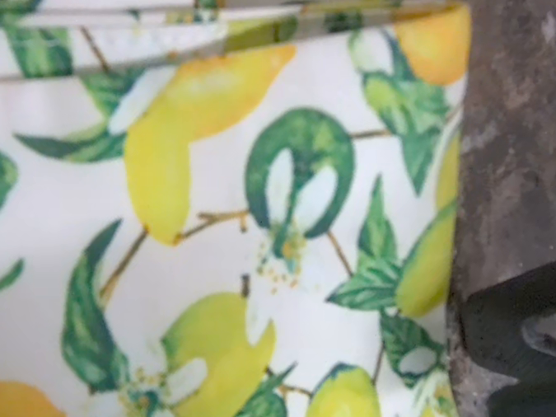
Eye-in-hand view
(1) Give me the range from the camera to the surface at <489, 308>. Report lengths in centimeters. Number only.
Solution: 15.2
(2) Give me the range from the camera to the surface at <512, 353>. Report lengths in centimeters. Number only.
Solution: 15.3
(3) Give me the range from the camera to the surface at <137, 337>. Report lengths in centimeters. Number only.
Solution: 8.5
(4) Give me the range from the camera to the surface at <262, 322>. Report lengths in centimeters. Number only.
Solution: 10.0
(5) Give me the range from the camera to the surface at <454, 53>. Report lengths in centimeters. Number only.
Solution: 12.0
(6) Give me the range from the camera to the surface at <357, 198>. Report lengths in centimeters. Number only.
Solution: 10.8
